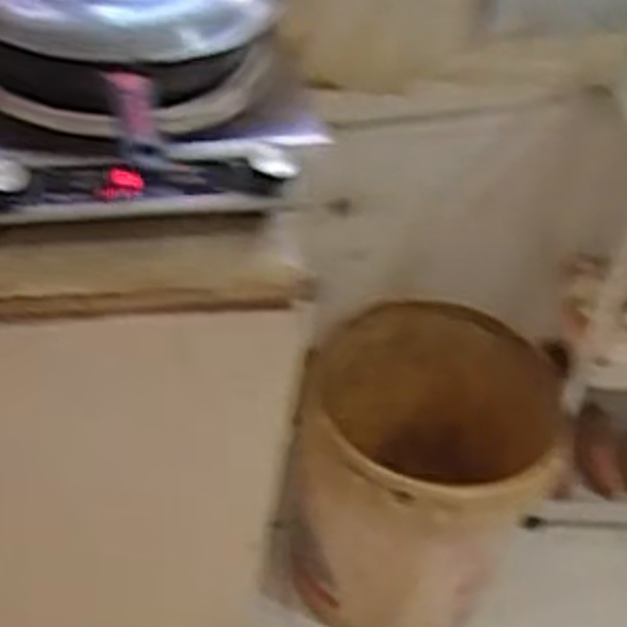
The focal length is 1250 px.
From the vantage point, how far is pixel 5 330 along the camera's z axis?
98.2 centimetres

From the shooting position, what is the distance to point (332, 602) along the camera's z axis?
5.007ft

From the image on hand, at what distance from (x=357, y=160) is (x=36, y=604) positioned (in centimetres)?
62.3

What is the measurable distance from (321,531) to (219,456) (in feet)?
1.542

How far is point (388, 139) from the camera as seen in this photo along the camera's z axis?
4.755 feet

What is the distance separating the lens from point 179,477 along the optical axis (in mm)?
1079

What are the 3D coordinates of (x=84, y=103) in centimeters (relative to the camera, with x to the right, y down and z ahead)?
(-18.1, -16.5, 98.3)

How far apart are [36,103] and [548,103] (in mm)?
642

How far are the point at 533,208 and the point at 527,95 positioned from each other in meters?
0.145

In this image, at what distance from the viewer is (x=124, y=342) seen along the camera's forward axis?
99.8 centimetres

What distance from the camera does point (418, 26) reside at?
1.343 metres

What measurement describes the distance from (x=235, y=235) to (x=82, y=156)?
0.143m

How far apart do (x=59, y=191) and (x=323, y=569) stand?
726 millimetres

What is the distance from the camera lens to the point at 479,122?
4.695 ft

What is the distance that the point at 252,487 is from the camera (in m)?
1.117

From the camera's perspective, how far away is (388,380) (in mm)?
1553

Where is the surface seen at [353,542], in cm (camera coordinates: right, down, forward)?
(4.6, 27.0, 147.6)

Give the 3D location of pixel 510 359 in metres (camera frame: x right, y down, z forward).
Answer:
(0.231, 0.055, 1.488)
